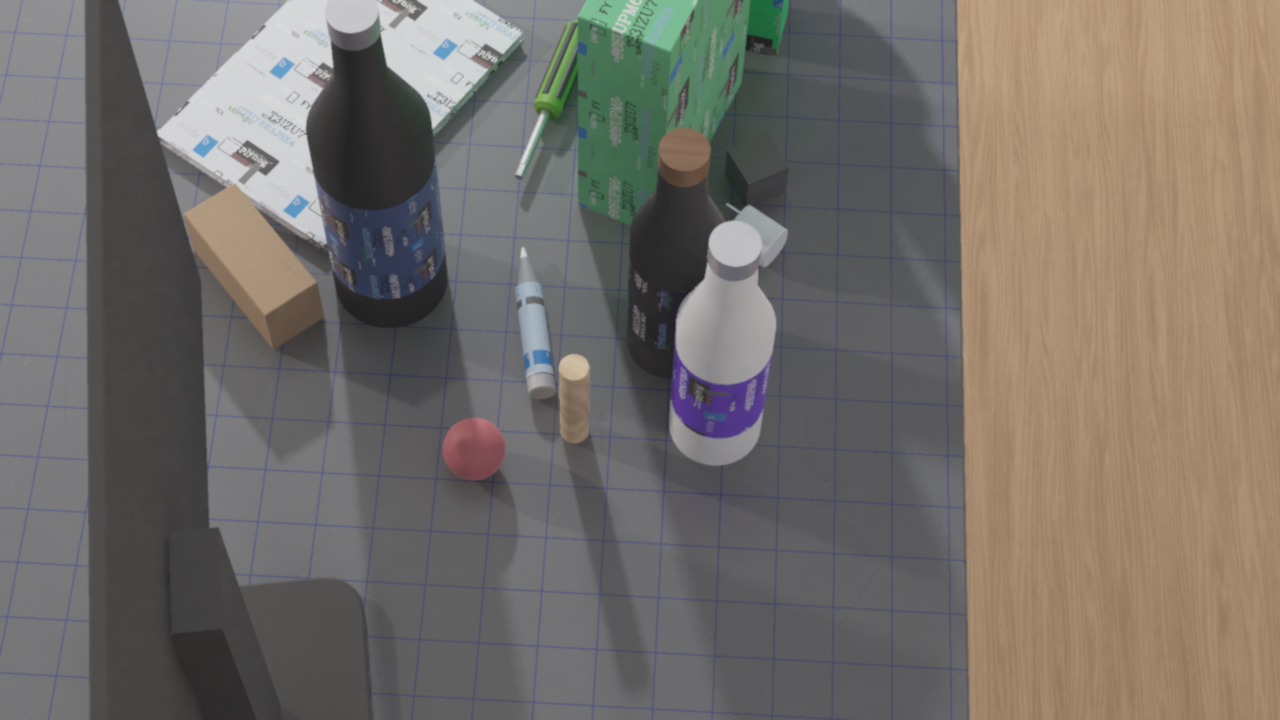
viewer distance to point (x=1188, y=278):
241 centimetres
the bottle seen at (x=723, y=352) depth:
137 centimetres
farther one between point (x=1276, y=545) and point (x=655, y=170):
point (x=1276, y=545)
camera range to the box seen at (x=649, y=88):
143 centimetres
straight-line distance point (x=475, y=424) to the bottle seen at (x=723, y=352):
19 centimetres
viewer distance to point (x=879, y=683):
143 centimetres
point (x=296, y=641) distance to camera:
142 centimetres
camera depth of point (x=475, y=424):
146 centimetres
